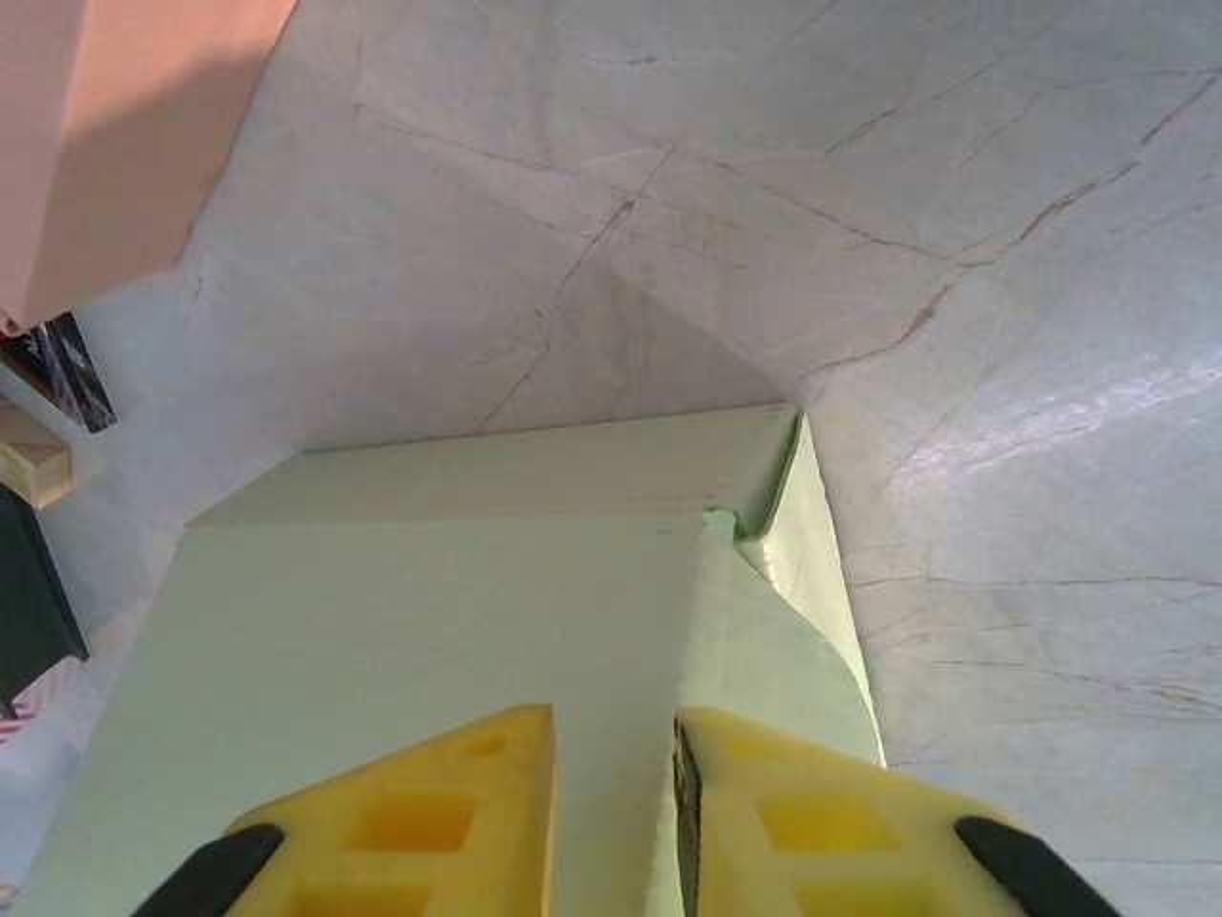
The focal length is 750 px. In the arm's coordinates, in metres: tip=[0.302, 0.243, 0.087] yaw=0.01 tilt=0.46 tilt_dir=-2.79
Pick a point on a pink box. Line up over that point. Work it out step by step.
Pink box: at (125, 96)
Spot straight below the gripper: (652, 670)
Offset right in the picture ≈ -0.108 m
Offset up in the picture ≈ 0.062 m
Picture right, in the arm's axes = (cos(yaw), sin(yaw)) = (cos(0.01), sin(0.01)) = (1.000, 0.010)
Picture up, in the arm's axes = (-sin(yaw), cos(yaw)) = (-0.010, 1.000)
Move = offset right × picture right + offset up × picture up = -0.108 × (1.000, 0.010) + 0.062 × (-0.010, 1.000) = (-0.109, 0.061) m
Target = tip + move = (0.302, 0.243) + (-0.109, 0.061) = (0.193, 0.304) m
Distance to move = √((-0.109)² + 0.061²) = 0.125 m
Lined up already (within 0.02 m)? 0.125 ≥ 0.02, so no
